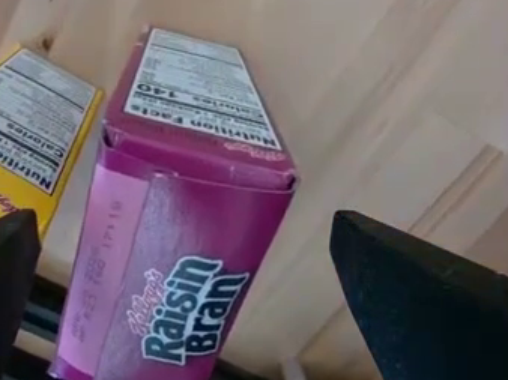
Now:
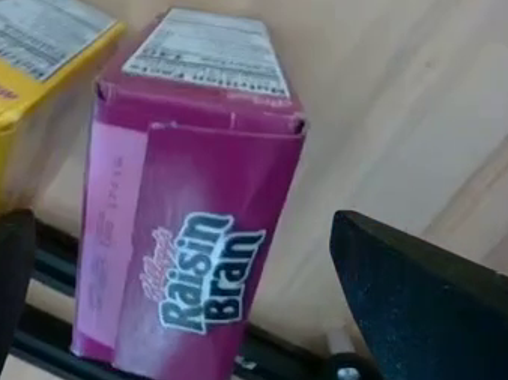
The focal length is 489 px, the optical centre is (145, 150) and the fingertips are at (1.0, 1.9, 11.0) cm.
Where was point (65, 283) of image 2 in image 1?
[47, 329]
